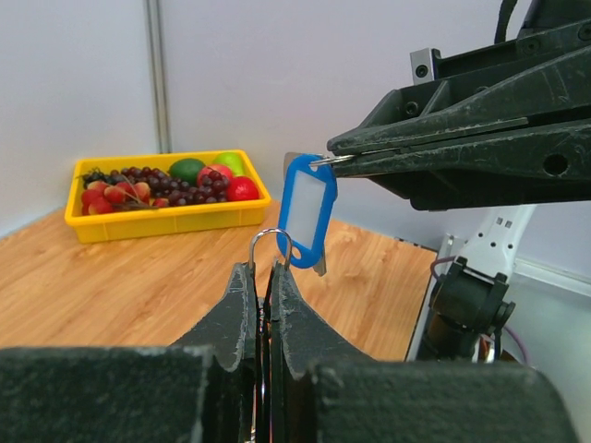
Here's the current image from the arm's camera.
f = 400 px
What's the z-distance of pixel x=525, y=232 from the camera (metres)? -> 0.770
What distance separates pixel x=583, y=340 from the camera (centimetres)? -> 63.6
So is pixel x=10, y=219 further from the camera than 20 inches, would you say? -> yep
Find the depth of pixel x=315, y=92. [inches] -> 32.3
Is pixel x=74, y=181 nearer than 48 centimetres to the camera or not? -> nope
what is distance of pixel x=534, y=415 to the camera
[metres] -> 0.032
